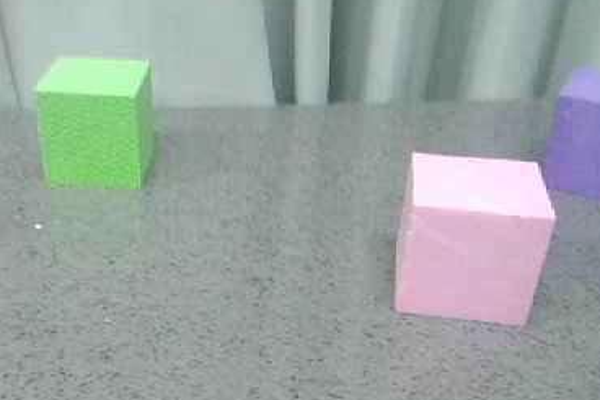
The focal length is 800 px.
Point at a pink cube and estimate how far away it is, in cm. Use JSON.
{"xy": [478, 222], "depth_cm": 36.2}
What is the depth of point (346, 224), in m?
0.47
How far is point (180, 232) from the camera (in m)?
0.46
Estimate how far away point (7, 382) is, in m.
0.35
